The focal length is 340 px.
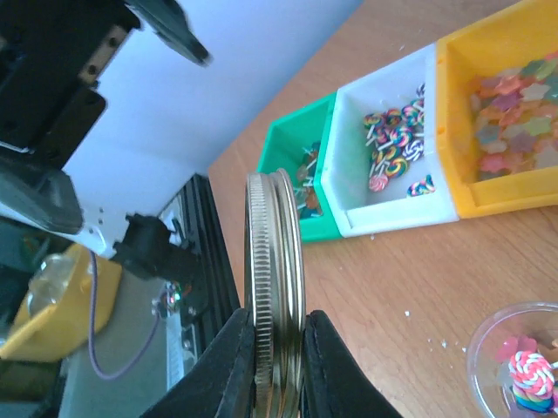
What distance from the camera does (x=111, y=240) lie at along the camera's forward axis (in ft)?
1.579

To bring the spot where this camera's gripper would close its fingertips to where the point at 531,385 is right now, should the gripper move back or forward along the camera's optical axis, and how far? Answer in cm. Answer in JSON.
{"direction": "forward", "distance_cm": 11.8}

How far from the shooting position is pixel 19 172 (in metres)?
0.175

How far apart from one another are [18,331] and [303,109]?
751 mm

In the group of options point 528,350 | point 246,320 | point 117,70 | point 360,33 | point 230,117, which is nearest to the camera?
point 246,320

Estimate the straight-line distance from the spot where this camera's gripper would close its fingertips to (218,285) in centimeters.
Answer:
46.1

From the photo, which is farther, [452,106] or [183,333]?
[183,333]

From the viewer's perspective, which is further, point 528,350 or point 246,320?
point 528,350

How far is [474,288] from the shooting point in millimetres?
284

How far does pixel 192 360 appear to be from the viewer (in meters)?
0.492

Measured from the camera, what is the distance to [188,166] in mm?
832

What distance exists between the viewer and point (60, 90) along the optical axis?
0.614 ft

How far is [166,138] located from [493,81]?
644 mm

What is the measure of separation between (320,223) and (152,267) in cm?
29.3

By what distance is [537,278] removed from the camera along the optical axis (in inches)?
10.16

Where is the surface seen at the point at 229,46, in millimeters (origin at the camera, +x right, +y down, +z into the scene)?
(-102, -333, 698)

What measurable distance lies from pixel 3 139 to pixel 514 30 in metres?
0.403

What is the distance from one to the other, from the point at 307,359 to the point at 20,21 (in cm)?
19.1

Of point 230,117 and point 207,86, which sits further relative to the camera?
point 230,117

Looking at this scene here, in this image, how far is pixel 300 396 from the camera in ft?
0.272

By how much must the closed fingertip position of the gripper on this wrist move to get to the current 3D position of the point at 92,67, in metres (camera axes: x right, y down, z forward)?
(-0.109, -0.115, 0.100)

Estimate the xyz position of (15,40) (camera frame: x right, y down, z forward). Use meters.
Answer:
(-0.124, -0.079, 0.158)

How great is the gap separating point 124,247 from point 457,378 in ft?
1.431

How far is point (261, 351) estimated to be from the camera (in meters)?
0.078

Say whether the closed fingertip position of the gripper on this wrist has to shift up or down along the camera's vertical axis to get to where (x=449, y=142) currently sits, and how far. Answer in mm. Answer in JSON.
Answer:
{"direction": "up", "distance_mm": 88}

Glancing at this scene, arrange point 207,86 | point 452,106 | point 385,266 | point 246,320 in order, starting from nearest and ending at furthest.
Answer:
point 246,320 < point 452,106 < point 385,266 < point 207,86

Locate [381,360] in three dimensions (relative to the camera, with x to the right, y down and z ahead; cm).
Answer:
(9.3, 13.8, 30.9)
